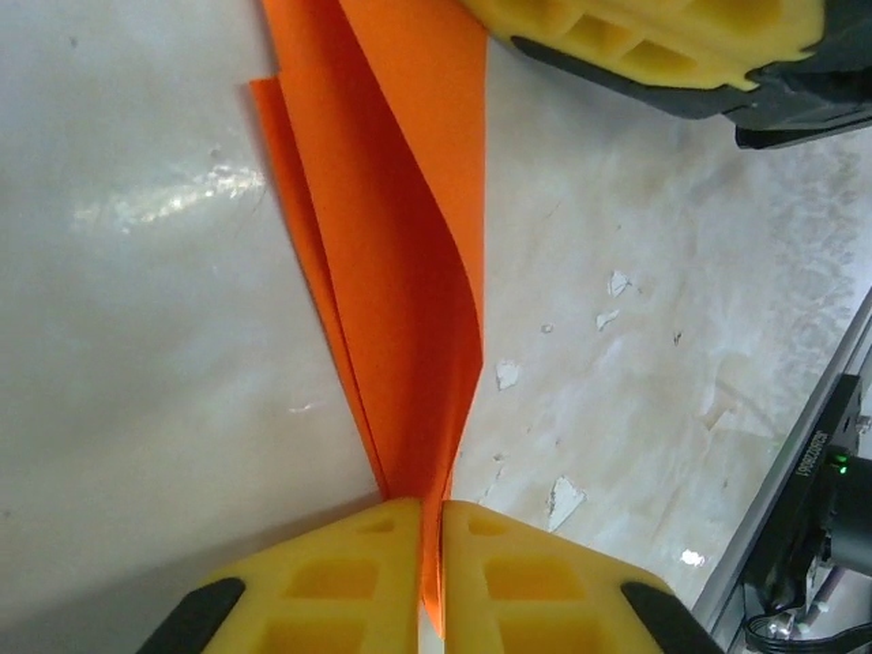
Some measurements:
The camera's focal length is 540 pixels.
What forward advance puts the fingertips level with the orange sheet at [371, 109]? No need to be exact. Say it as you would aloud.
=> two centimetres
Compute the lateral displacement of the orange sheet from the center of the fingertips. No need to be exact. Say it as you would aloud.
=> one centimetre left
